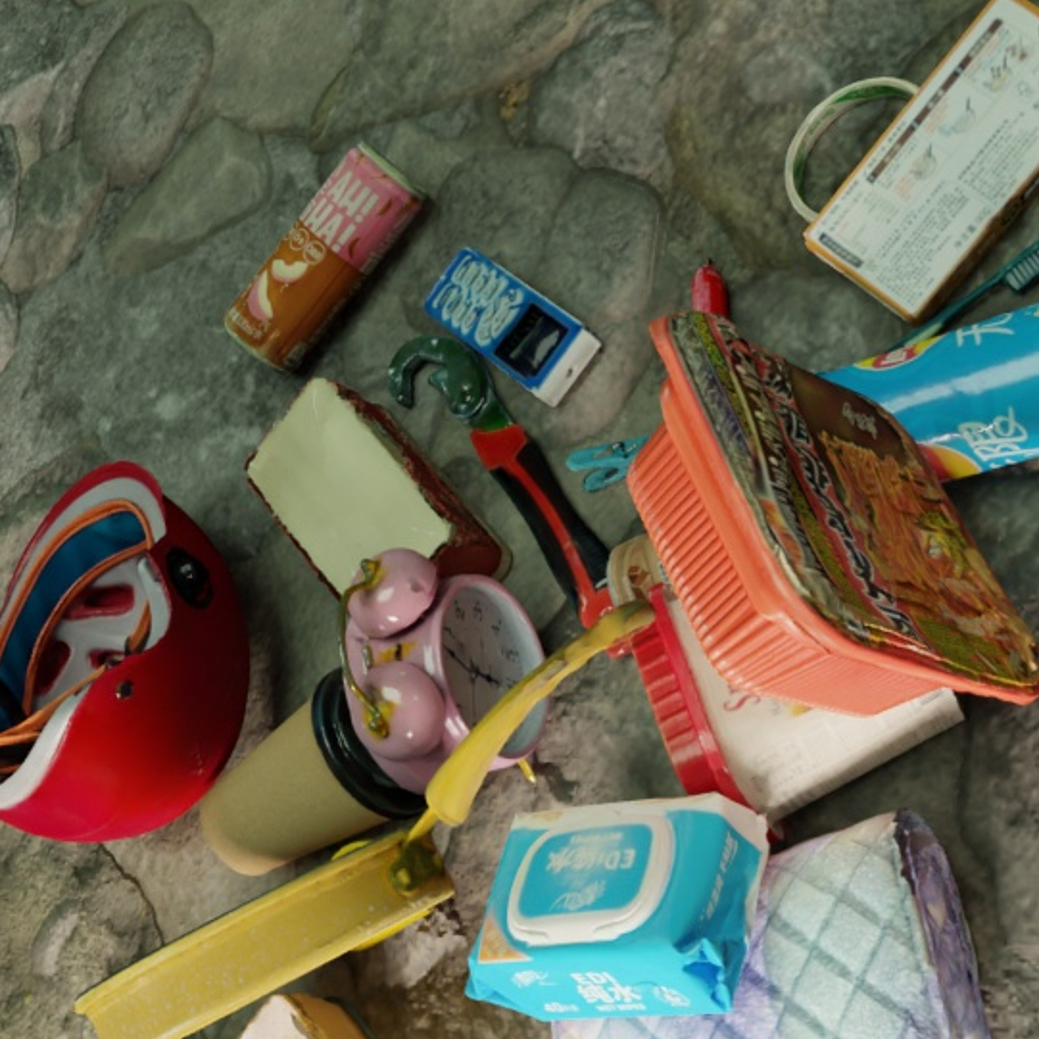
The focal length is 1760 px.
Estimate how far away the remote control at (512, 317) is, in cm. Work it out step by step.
Opposite edges: (443, 272), (582, 376)
True span across the view ≈ 10.2 cm
Span in pixels = √((582 − 443)² + (376 − 272)²) = 174 px
Depth = focal length × true span / span in pixels = 1760 × 10.2 / 174 = 103.2 cm
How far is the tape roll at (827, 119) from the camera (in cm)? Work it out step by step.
Opposite edges: (900, 77), (794, 212)
True span across the view ≈ 9.1 cm
Span in pixels = √((900 − 794)² + (212 − 77)²) = 172 px
Depth = focal length × true span / span in pixels = 1760 × 9.1 / 172 = 93.1 cm
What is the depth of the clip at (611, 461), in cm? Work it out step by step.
Opposite edges: (567, 455), (647, 439)
True span across the view ≈ 4.5 cm
Span in pixels = √((647 − 567)² + (455 − 439)²) = 82 px
Depth = focal length × true span / span in pixels = 1760 × 4.5 / 82 = 96.6 cm
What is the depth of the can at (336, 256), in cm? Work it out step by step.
Opposite edges: (393, 167), (253, 354)
True span across the view ≈ 14.9 cm
Span in pixels = √((393 − 253)² + (354 − 167)²) = 234 px
Depth = focal length × true span / span in pixels = 1760 × 14.9 / 234 = 112.1 cm
